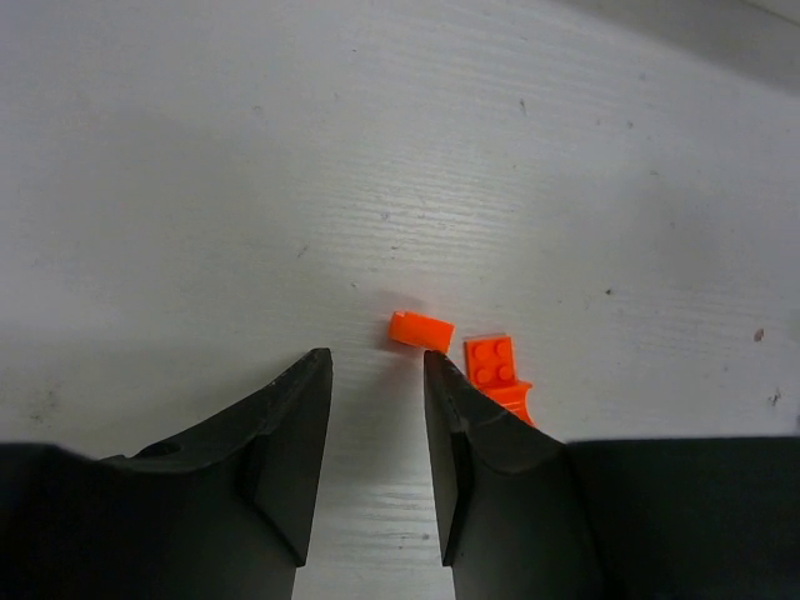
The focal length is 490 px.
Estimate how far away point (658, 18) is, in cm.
18.3
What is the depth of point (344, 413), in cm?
15.7
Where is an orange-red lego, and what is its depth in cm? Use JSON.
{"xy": [409, 328], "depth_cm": 15.5}
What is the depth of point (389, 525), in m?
0.16
